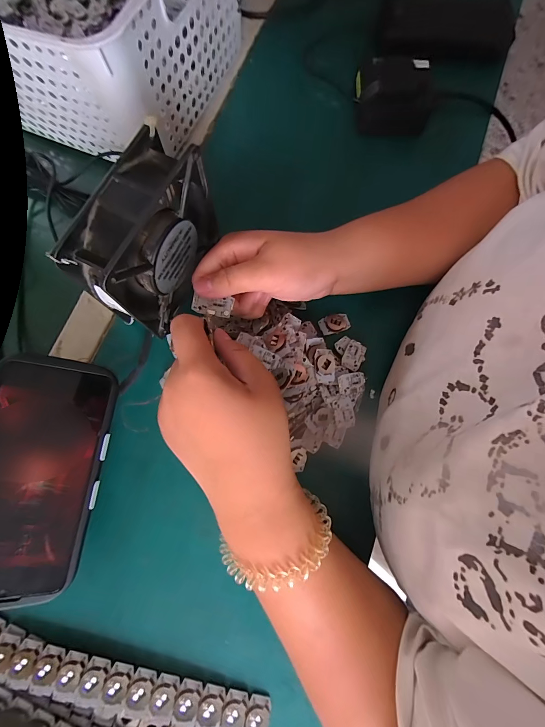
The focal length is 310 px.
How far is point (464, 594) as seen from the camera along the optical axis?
0.142 metres

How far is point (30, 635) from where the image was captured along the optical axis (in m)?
0.244

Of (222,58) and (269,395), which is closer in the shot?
(269,395)

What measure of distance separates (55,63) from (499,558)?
1.393 feet

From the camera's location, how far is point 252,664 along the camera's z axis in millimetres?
245

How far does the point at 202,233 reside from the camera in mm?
295

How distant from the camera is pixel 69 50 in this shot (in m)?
0.220

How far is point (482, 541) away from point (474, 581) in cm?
1.8

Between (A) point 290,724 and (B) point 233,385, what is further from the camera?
(A) point 290,724

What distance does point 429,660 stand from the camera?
0.176 m

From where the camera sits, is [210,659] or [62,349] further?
[62,349]

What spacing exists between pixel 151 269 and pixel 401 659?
11.65 inches

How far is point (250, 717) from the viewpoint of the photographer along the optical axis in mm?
233

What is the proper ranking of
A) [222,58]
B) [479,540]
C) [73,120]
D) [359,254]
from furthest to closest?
[222,58] > [73,120] > [359,254] > [479,540]

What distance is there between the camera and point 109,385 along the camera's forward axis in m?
0.263

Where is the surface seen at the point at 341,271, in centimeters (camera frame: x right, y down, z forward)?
(5.2, -6.9, 23.0)

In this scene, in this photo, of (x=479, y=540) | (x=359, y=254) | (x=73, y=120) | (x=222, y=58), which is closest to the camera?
(x=479, y=540)

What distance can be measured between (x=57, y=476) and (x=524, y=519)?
0.969ft

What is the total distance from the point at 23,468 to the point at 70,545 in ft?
0.229

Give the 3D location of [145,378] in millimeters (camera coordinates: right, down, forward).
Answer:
(-120, 14, 290)

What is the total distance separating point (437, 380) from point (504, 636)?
0.453 ft

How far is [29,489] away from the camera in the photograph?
0.742 feet

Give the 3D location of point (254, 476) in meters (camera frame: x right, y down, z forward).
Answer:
(-0.010, 0.063, 0.172)
